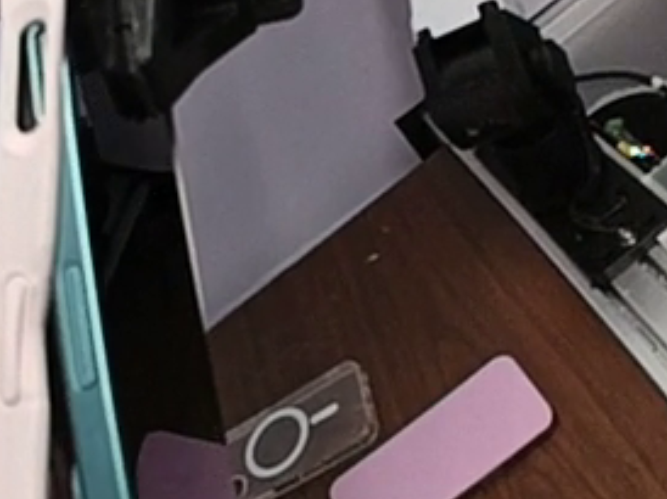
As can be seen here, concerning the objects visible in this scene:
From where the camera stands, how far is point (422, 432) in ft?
1.646

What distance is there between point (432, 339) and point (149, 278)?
429mm

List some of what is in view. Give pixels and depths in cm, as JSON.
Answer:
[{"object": "teal phone", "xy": [93, 427], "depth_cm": 10.4}, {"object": "pink case", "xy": [23, 259], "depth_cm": 11.0}]

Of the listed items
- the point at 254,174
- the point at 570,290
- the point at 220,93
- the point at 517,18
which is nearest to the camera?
the point at 517,18

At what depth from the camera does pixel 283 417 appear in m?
0.586

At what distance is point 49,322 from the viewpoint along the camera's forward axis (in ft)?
0.358

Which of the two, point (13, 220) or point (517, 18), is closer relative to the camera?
point (13, 220)

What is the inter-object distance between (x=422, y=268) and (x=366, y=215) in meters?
0.105

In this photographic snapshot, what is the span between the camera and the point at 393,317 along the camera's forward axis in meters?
0.599

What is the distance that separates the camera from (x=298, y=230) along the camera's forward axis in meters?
0.763

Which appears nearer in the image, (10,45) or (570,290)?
(10,45)

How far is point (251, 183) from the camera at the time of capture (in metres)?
0.734

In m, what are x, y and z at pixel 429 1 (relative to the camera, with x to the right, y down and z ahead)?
(0.061, -0.153, 0.492)

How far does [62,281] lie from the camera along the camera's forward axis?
110mm

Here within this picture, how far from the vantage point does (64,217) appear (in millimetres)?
112

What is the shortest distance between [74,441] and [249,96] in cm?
61.1

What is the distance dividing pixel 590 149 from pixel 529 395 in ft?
0.564

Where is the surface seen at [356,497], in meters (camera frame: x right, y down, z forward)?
(0.016, 0.154, 0.496)
